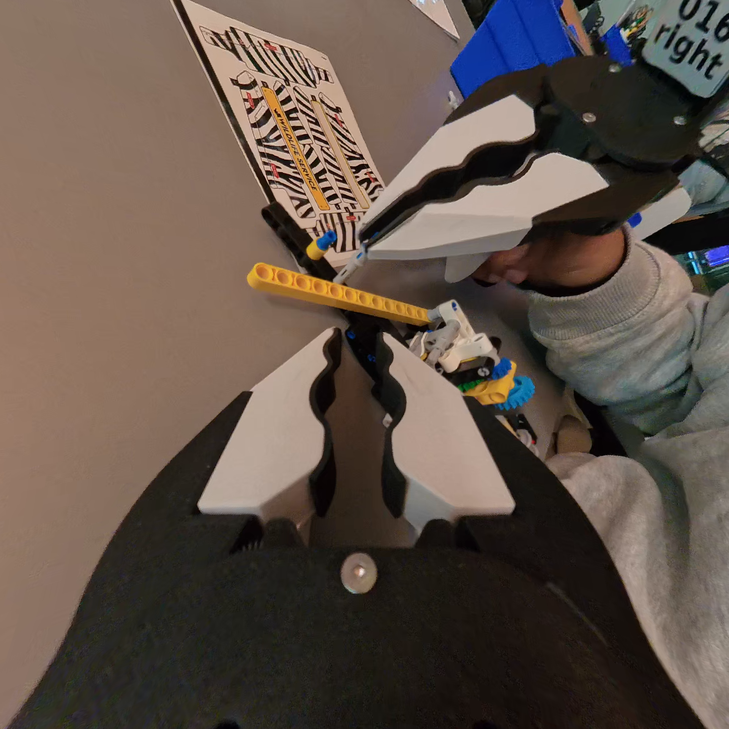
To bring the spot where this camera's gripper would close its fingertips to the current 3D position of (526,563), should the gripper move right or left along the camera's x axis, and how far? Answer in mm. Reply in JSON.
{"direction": "right", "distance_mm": 29}

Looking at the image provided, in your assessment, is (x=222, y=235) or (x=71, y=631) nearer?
(x=71, y=631)

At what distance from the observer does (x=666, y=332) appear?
245 mm

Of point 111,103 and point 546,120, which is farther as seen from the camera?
point 546,120

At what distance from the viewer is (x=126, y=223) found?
112 millimetres

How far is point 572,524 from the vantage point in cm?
6.1

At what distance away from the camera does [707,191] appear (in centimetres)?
128.5

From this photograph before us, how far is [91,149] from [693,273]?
5.943 metres

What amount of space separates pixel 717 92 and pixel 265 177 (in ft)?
0.671

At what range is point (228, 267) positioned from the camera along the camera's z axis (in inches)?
5.22

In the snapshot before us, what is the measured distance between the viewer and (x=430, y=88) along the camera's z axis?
31.9 cm

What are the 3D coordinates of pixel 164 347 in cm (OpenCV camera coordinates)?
(-7.2, -0.6, 11.0)

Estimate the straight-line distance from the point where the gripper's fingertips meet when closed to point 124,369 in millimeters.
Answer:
96

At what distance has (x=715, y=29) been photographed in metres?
0.119

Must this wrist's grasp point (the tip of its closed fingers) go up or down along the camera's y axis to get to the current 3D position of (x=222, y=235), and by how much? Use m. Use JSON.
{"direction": "up", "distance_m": 0.043}

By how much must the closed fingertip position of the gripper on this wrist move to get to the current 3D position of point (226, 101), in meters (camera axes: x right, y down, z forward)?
(-0.069, -0.117, 0.000)

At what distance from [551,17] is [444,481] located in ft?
1.498

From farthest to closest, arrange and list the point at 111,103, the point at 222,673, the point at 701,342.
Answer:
the point at 701,342, the point at 111,103, the point at 222,673

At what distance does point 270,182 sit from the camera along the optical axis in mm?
158

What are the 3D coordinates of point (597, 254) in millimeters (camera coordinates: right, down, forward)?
(143, -68, 189)

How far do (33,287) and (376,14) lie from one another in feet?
1.211

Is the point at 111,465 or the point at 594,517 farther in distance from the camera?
the point at 594,517

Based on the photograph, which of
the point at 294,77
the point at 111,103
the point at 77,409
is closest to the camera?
the point at 77,409

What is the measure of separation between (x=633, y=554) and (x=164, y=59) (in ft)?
1.188

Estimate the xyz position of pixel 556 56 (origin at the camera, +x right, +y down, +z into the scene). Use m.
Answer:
(0.193, -0.310, 0.308)

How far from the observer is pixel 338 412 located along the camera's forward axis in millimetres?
150

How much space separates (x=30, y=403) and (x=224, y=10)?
22.1 cm
